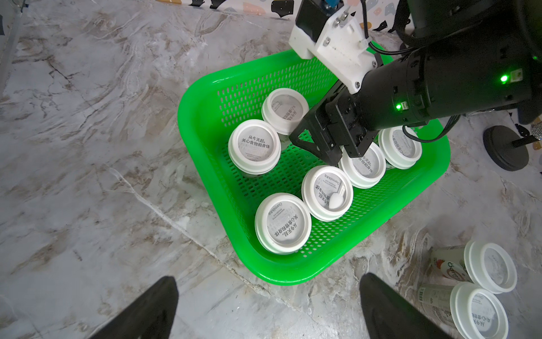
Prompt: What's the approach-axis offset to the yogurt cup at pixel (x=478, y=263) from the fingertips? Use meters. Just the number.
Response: 0.130

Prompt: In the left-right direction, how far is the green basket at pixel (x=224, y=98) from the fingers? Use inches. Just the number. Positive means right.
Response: -2.5

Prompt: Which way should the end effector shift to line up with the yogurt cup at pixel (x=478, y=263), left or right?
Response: right

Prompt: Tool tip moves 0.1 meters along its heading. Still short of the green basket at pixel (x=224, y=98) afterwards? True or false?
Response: True.

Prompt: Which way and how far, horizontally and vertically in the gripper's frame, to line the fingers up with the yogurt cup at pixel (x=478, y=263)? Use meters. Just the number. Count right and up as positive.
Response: 0.308, -0.141

